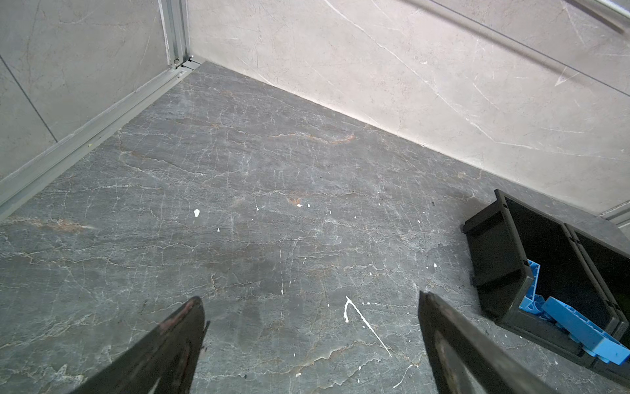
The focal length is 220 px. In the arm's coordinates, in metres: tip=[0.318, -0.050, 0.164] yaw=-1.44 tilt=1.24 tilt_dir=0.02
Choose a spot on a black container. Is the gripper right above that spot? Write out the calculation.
Black container: at (510, 233)
Where the gripper would land: (263, 365)
Gap right in the picture ≈ 0.299 m
Gap up in the picture ≈ 0.130 m
Picture right, in the arm's axes = (cos(yaw), sin(yaw)) = (cos(-1.44), sin(-1.44)) = (0.130, -0.991)
Picture up, in the arm's axes = (-sin(yaw), cos(yaw)) = (0.991, 0.130)
Move = gap right · picture right + gap up · picture up = 0.299 · (0.130, -0.991) + 0.130 · (0.991, 0.130) = (0.168, -0.279) m
Target = tip + move = (0.318, -0.050) + (0.168, -0.279) = (0.486, -0.329) m
Distance to move = √(0.168² + (-0.279)²) = 0.326 m
Lined up (within 0.02 m)? 0.326 ≥ 0.02, so no
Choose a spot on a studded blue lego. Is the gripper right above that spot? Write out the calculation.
Studded blue lego: at (532, 298)
Where the gripper would land: (263, 365)
Gap right in the picture ≈ 0.314 m
Gap up in the picture ≈ 0.062 m
Picture right, in the arm's axes = (cos(yaw), sin(yaw)) = (cos(-1.44), sin(-1.44)) = (0.130, -0.991)
Picture up, in the arm's axes = (-sin(yaw), cos(yaw)) = (0.991, 0.130)
Move = gap right · picture right + gap up · picture up = 0.314 · (0.130, -0.991) + 0.062 · (0.991, 0.130) = (0.102, -0.303) m
Target = tip + move = (0.318, -0.050) + (0.102, -0.303) = (0.420, -0.353) m
Distance to move = √(0.102² + (-0.303)²) = 0.320 m
Lined up (within 0.02 m)? 0.320 ≥ 0.02, so no
